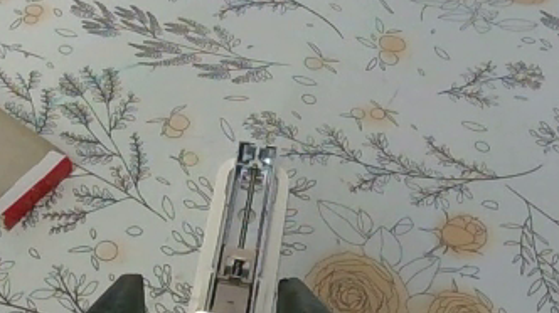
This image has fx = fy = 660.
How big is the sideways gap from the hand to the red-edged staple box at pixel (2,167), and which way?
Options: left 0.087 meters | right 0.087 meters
left 0.087 meters

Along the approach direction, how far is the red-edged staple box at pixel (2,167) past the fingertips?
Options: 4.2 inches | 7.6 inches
4.2 inches

